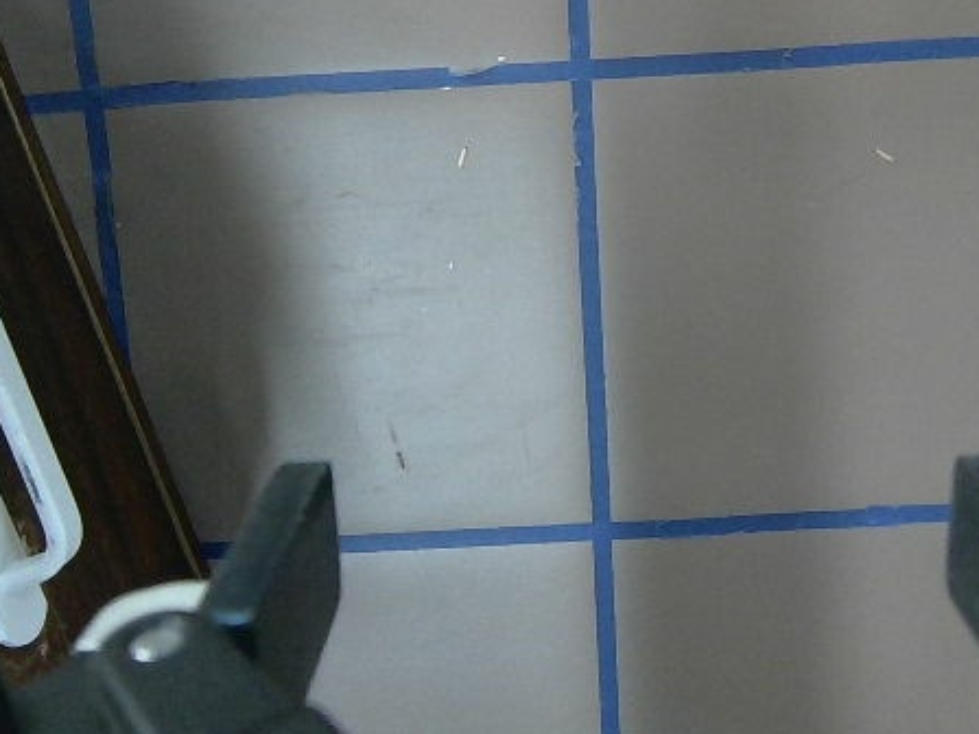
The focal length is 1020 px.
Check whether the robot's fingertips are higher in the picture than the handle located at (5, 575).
Yes.
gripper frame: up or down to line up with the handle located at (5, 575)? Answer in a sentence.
In the tool frame, the vertical direction toward the handle located at (5, 575) is down.
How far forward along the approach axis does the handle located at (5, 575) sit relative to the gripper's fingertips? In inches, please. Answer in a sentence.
The remaining forward travel before the fingers are even with the handle located at (5, 575) is 6.8 in.
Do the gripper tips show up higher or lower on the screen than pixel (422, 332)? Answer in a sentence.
In the 2D image, the gripper tips appear lower than pixel (422, 332).
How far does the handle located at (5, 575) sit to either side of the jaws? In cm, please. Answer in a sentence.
Relative to the jaws, the side-to-side position of the handle located at (5, 575) is 21.2 cm left.
